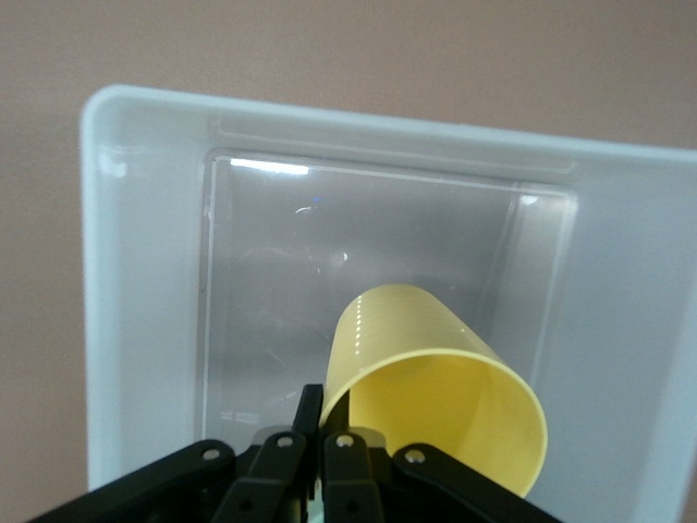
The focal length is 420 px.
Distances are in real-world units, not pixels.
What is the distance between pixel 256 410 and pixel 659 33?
1.069ft

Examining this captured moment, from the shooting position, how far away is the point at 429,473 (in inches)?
4.05

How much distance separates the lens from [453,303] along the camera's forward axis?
0.26 metres

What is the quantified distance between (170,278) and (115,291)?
2.09 inches

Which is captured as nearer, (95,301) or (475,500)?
(475,500)

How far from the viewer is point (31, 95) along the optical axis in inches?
8.94

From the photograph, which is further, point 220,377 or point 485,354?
point 220,377

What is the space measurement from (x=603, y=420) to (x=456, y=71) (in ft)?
0.68

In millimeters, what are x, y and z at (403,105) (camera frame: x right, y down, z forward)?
(29, -91, 238)

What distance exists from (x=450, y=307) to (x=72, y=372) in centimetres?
23.6

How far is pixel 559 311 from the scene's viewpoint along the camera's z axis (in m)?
0.26

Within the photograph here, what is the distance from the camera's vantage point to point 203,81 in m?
0.23

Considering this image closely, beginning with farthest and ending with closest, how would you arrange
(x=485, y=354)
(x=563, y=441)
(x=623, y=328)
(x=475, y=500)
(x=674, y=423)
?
(x=563, y=441) > (x=623, y=328) > (x=674, y=423) > (x=485, y=354) > (x=475, y=500)

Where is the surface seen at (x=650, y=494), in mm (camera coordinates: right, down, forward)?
(133, 102, 187)

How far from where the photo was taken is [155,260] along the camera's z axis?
191 millimetres

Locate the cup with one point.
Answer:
[436,386]

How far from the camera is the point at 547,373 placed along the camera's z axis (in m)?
0.27

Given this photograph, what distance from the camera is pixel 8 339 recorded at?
0.824 feet
